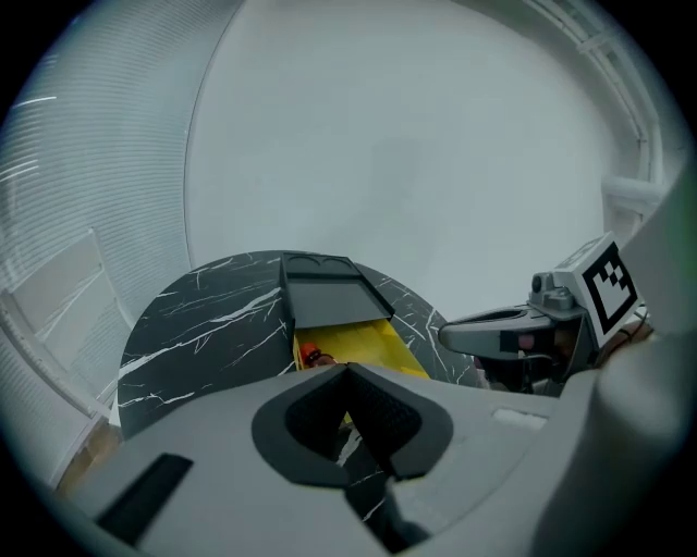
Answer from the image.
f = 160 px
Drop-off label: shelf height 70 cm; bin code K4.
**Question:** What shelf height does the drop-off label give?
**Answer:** 70 cm

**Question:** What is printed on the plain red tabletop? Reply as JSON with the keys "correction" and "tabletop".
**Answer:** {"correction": "The tabletop is not plain red.", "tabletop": "black with white marble-like veins"}

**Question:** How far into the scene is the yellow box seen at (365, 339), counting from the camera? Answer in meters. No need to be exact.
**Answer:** 0.33

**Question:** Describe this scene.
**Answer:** A wide-angle camera looks over a gripper toward a rounded, dark, marble-patterned table against a pale wall. On the table is a dark grey and yellow container with a small red-orange item inside. Another gripper-like device with a black-and-white square marker is on the right, and a white chair is on the left.

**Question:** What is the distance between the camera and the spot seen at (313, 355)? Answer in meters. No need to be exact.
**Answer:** 0.23

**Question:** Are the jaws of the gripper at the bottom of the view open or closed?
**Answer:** The tips of the jaws are together, so the gripper looks closed.

